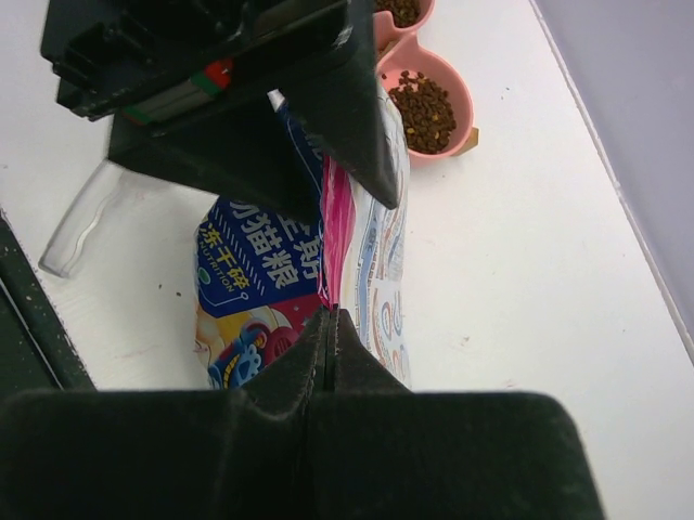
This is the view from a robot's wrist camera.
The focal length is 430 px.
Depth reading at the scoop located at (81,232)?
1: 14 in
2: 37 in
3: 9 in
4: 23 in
1
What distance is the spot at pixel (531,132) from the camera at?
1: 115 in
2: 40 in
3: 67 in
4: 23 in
4
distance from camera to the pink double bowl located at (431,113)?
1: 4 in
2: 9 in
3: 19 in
3
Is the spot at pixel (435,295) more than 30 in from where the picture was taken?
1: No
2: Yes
1
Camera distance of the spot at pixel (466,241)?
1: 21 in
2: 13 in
1
